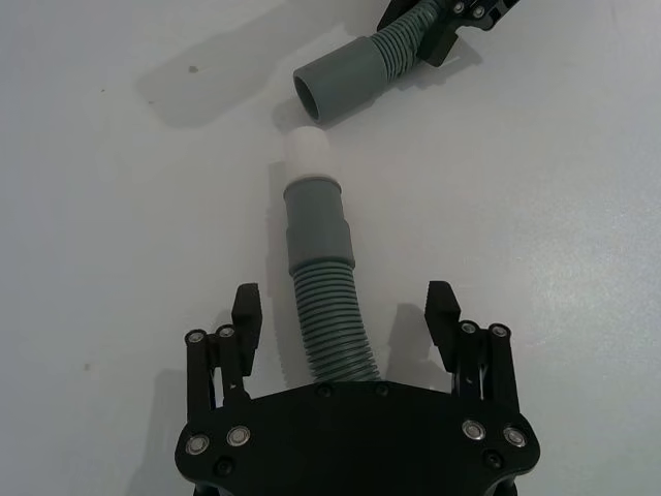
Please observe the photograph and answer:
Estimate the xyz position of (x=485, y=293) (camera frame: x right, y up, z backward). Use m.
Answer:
(0.072, -0.020, -0.187)

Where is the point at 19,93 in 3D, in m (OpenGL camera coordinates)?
(-0.172, 0.087, -0.223)

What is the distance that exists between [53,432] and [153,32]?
22.7 centimetres

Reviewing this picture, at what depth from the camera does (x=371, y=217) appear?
0.20 metres

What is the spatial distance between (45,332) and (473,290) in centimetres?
19.5

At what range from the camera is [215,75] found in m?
0.24

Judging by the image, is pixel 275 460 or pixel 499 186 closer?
pixel 275 460

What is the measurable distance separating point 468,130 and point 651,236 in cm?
10.9

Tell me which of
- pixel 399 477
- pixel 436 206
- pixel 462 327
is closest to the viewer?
pixel 399 477

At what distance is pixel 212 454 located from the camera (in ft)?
0.32

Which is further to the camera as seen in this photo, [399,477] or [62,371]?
[62,371]

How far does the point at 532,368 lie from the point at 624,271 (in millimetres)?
76

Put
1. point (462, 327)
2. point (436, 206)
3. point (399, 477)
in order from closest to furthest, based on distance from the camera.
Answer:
point (399, 477) < point (462, 327) < point (436, 206)

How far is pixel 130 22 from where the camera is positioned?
0.826 feet

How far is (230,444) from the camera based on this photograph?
0.329 ft

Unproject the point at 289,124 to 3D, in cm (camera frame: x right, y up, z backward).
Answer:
(-2.3, 7.1, -23.1)

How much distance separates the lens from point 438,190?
0.21m

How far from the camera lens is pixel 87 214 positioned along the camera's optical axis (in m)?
0.20

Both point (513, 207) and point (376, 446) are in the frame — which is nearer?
point (376, 446)

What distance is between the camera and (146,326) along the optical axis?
18.5 cm

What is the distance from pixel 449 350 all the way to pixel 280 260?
9.1cm

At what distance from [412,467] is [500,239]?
0.14 meters

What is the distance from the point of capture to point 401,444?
100 millimetres
